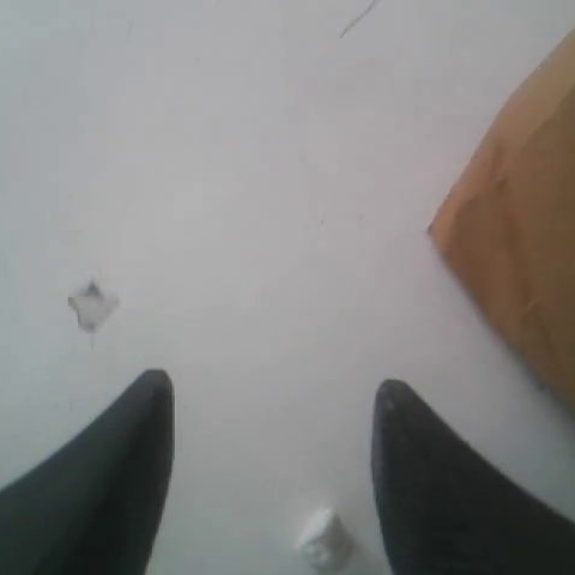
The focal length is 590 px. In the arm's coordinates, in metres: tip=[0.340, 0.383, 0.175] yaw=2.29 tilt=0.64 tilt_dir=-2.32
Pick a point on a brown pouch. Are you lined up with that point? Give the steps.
Brown pouch: pixel (546, 228)
Spot straight below the gripper: (295, 427)
Error right in the image ≈ 0.089 m
Error up in the image ≈ 0.067 m
Image right, in the arm's axes = (cos(yaw), sin(yaw)) = (cos(2.29), sin(2.29)) = (-0.659, 0.752)
Image up, in the arm's axes = (-sin(yaw), cos(yaw)) = (-0.752, -0.659)
Move = error right × image right + error up × image up = 0.089 × (-0.659, 0.752) + 0.067 × (-0.752, -0.659) = (-0.109, 0.023) m
Goal = tip + move = (0.340, 0.383) + (-0.109, 0.023) = (0.231, 0.406) m
Length of the move = √((-0.109)² + 0.023²) = 0.111 m
Lined up (within 0.02 m)? 0.111 ≥ 0.02, so no
